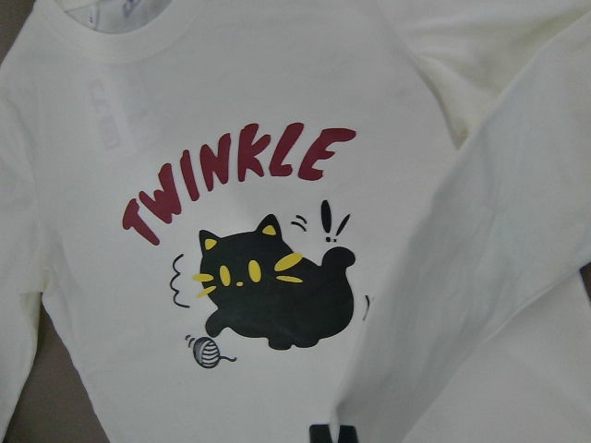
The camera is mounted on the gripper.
What is the distance between the camera and the point at (14, 147), in cm?
Answer: About 44.9 centimeters.
What is the distance between the camera and the point at (87, 383), in cm?
Answer: About 46.6 centimeters.
What is the distance between the camera and the point at (529, 224), in cm?
Answer: About 30.7 centimeters.
What is the distance between the camera and the point at (107, 192), in cm?
Answer: About 42.2 centimeters.
What is the distance between the camera and the point at (163, 134), in cm?
Answer: About 39.6 centimeters.
